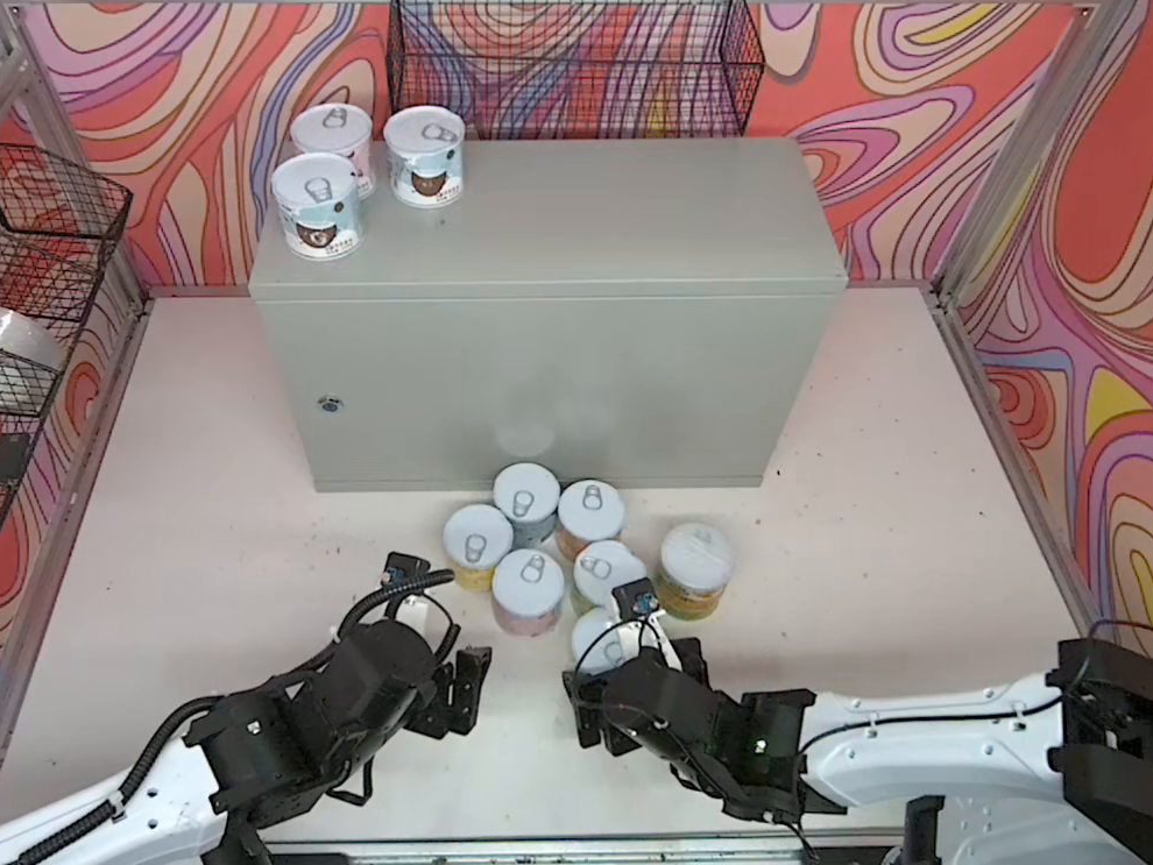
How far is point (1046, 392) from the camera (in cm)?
107.0
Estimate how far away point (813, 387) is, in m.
1.128
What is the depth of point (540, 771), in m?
0.827
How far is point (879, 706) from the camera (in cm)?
57.1
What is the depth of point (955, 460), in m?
1.060
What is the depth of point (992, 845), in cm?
59.2
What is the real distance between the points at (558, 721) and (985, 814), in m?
0.379
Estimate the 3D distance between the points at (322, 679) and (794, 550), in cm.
59.8
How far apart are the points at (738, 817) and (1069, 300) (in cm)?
76.3
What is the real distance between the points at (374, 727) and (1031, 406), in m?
0.943
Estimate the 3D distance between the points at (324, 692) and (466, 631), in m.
0.339
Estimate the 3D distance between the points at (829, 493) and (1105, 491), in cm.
29.6
